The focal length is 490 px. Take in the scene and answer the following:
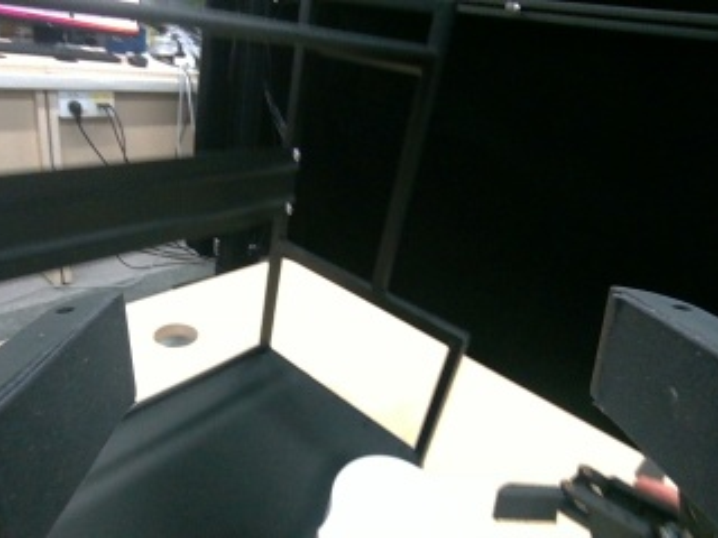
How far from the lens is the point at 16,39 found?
1.510m

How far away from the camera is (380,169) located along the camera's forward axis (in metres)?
1.312

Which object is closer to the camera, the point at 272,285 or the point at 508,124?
the point at 272,285

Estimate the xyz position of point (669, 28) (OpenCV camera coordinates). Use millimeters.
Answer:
(570, -445, 937)

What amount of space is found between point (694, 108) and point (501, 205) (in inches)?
15.34

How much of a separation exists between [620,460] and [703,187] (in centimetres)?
68.8

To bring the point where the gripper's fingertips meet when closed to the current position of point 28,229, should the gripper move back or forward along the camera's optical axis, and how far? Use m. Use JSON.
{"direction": "forward", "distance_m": 0.132}

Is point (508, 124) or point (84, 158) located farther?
point (84, 158)

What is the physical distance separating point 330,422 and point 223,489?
0.115 m

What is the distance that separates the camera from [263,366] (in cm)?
48.2

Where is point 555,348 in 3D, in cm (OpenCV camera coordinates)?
(44.1, 18.1, 113.6)

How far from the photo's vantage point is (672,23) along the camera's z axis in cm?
94.6

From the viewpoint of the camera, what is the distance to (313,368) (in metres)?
0.509

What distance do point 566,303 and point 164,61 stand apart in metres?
1.569

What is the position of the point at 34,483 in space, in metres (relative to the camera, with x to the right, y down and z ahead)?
(-0.044, 0.029, 0.062)

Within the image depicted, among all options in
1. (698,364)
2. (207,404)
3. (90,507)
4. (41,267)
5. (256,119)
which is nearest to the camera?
(698,364)

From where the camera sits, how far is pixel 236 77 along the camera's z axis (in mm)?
1420

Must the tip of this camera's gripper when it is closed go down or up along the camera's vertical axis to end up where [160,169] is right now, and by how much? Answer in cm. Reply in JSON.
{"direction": "up", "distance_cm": 7.1}

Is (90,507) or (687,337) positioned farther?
(90,507)

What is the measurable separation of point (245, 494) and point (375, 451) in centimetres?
11.6

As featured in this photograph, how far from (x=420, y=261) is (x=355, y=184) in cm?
28.6

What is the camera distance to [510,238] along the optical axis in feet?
3.791

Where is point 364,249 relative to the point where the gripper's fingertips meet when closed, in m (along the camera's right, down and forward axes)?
(0.012, -0.062, 1.280)

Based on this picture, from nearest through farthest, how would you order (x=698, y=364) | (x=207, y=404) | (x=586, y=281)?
(x=698, y=364) < (x=207, y=404) < (x=586, y=281)

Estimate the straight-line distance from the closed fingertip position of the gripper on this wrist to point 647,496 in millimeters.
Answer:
265

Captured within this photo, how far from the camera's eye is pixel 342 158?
1390 millimetres

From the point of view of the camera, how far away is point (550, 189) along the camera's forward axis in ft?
3.586
